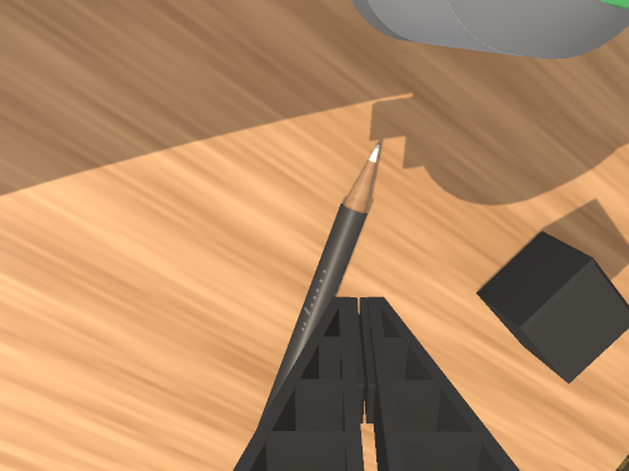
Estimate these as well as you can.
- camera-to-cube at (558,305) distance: 239 mm
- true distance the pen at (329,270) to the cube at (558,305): 78 mm
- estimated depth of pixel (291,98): 228 mm
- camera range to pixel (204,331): 244 mm
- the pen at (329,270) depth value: 240 mm
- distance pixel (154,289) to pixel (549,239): 143 mm
